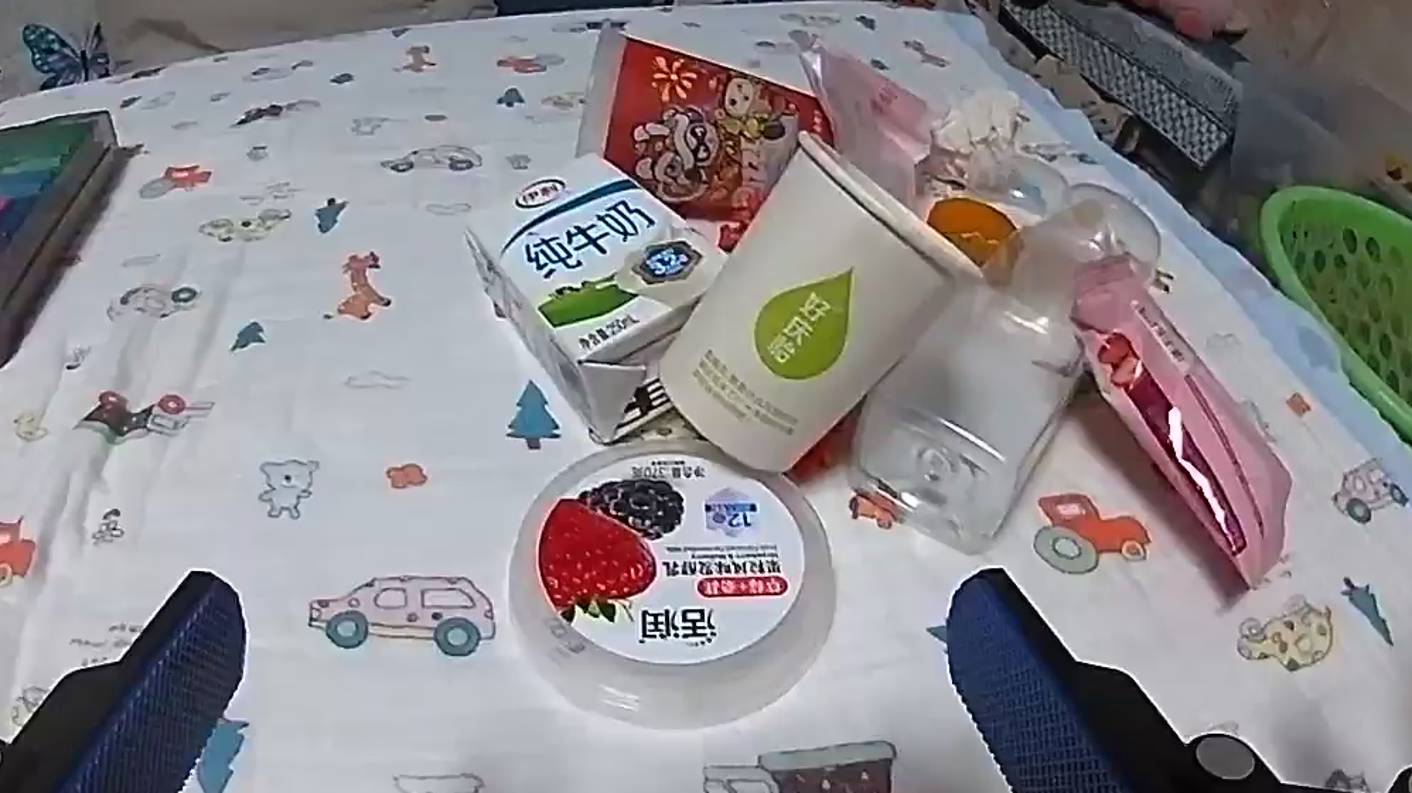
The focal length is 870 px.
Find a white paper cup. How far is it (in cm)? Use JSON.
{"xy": [838, 274], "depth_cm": 21.5}
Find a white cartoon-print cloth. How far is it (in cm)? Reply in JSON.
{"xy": [272, 383], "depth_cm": 32.3}
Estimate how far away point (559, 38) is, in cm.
61.9
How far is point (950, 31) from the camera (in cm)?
63.6
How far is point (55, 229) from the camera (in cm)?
40.0
